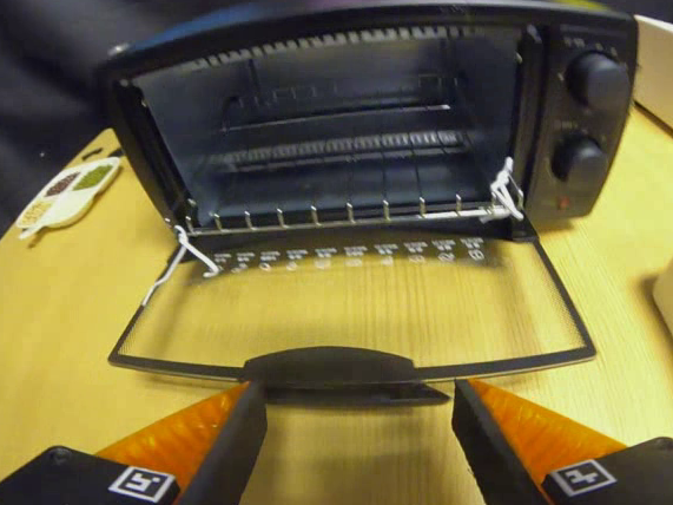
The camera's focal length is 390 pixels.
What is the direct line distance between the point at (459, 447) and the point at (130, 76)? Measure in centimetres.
Roughly 29.6 centimetres in a straight line.

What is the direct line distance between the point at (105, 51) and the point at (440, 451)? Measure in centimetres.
Roughly 84.3 centimetres in a straight line.

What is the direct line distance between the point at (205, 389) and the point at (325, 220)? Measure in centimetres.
Roughly 15.1 centimetres in a straight line.

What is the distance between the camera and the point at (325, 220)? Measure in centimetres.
Close to 25.9 centimetres.

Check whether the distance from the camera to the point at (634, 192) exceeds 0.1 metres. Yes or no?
yes

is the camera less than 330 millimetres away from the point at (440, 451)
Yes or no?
yes

